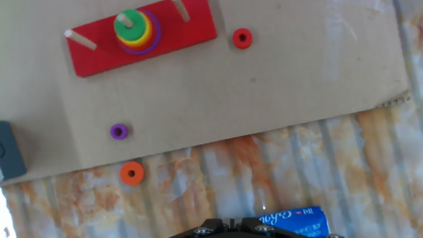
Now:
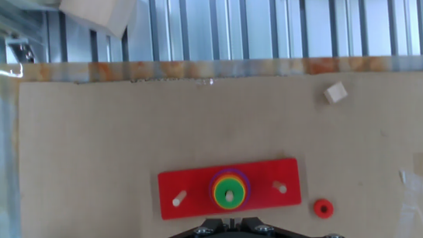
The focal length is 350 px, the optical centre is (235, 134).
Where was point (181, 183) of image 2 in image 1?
[89, 35]
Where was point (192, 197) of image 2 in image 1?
[103, 48]
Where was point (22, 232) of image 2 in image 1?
out of view
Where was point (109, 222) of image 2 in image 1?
[27, 92]
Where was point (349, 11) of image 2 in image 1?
out of view
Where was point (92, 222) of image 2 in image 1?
[12, 94]
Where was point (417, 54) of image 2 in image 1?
out of view
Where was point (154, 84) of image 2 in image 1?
out of view
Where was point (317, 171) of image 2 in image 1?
[230, 1]
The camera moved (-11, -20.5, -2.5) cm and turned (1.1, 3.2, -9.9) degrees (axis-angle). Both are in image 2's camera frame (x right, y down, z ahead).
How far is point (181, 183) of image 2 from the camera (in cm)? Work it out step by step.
Same point in image 1: (89, 35)
Lens distortion: small
Corrected for the turn = (89, 35) rotated by (-1.1, -3.2, 9.9) degrees = (86, 14)
Parallax in y = 14 - 183 = -169 px
Pixels from centre = 14 - 134 = -120 px
Depth = (focal length × move down - pixels from centre × move ahead) / parallax = (350 × (-20.5) - (-120) × (-2.5)) / (-169) = (-7175 - 300) / (-169) = -7475 / (-169) = 44.2 cm
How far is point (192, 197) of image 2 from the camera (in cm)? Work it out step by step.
Same point in image 1: (103, 48)
Lens distortion: small
Corrected for the turn = (103, 48) rotated by (-1.1, -3.2, 9.9) degrees = (98, 30)
Parallax in y = 30 - 197 = -167 px
Pixels from centre = 30 - 134 = -104 px
Depth = (focal length × move down - pixels from centre × move ahead) / parallax = (350 × (-20.5) - (-104) × (-2.5)) / (-167) = (-7175 - 260) / (-167) = -7435 / (-167) = 44.5 cm
